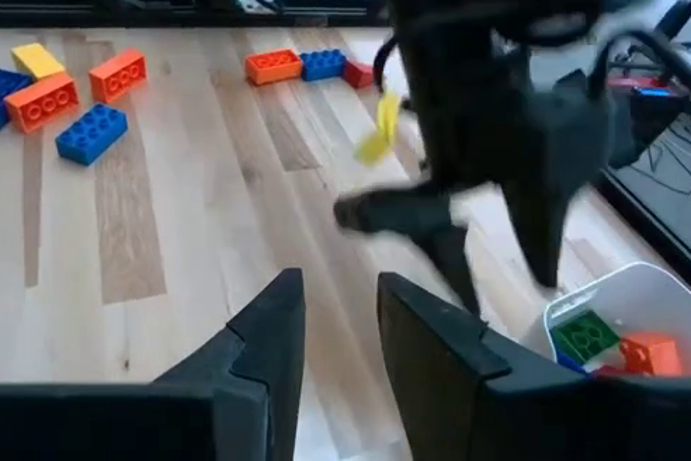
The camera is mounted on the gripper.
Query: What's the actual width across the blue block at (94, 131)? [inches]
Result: 1.4 in
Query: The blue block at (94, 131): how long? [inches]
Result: 2.7 in
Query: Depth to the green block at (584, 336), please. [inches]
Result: 13.9 in
